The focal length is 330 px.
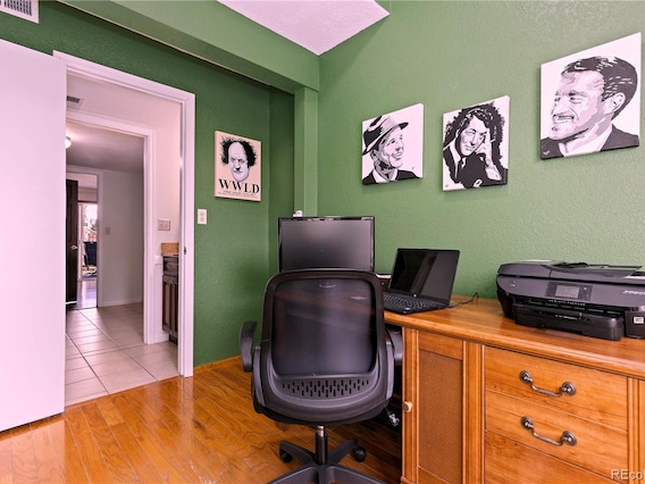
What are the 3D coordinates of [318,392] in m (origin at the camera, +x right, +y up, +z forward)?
(-0.02, -0.57, 1.25)

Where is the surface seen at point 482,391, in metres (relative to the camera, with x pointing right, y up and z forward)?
(0.54, -0.51, 1.13)

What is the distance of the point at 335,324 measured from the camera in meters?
1.27

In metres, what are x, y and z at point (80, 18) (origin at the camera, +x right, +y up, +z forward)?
(-1.56, 1.44, 2.14)

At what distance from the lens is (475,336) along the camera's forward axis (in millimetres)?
1125

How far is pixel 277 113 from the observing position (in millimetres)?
3072

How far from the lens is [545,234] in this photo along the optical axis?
1.54 meters

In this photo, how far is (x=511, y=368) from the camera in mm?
1064

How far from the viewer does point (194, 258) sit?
270cm

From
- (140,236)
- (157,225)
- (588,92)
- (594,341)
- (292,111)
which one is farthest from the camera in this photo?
(140,236)

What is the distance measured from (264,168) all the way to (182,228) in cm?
93

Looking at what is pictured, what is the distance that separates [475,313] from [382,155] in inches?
46.2

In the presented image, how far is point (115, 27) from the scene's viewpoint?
229 cm

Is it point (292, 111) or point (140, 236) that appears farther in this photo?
point (140, 236)

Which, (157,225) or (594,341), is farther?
(157,225)

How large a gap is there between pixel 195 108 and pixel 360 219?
1.73 meters

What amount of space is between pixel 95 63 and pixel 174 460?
2.46 m

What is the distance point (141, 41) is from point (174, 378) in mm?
2554

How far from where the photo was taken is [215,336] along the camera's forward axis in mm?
2844

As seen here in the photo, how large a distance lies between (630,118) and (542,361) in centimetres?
106

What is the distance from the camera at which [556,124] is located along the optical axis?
58.5 inches

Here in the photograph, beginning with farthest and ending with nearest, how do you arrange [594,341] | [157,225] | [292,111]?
[157,225], [292,111], [594,341]

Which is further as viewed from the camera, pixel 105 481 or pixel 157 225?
pixel 157 225
